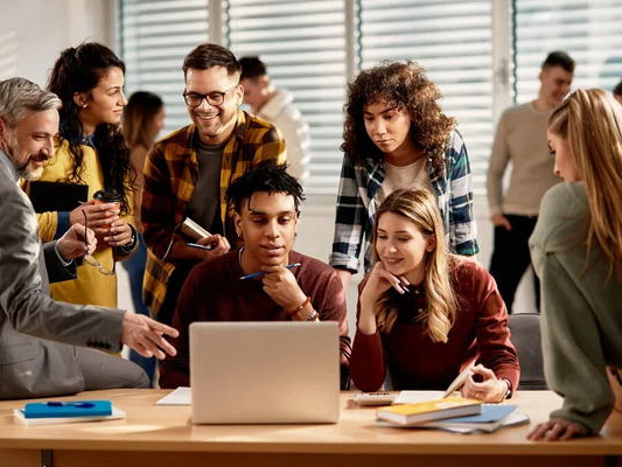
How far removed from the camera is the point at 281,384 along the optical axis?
2.15m

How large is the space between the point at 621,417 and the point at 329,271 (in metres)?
0.99

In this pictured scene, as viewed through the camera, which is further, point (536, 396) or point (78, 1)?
point (78, 1)

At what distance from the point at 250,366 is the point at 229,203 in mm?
1181

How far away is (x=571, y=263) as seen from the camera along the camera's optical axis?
6.75 ft

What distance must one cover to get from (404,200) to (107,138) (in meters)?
1.19

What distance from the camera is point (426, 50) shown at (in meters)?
6.23

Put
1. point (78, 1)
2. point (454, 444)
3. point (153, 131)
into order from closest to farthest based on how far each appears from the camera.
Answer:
point (454, 444)
point (153, 131)
point (78, 1)

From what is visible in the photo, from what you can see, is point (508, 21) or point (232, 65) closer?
point (232, 65)

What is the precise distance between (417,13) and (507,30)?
0.59 meters

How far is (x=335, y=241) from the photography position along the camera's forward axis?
3267 mm

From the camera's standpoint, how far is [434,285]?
269cm

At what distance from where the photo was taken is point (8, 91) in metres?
2.66

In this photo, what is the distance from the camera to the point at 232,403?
2164mm

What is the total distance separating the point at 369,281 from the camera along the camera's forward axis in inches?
104

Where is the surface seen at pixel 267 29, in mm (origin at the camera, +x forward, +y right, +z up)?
(6599, -293, 1381)

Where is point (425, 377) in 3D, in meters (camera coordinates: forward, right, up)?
(2.72, 0.32, -0.40)

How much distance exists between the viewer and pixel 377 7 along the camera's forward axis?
633 centimetres

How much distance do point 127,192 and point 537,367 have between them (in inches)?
62.1

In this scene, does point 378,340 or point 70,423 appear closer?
point 70,423

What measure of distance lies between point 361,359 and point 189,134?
1.15 meters

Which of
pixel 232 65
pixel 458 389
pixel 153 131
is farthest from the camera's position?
pixel 153 131

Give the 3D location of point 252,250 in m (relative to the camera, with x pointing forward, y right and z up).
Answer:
(2.85, -0.17, -0.05)
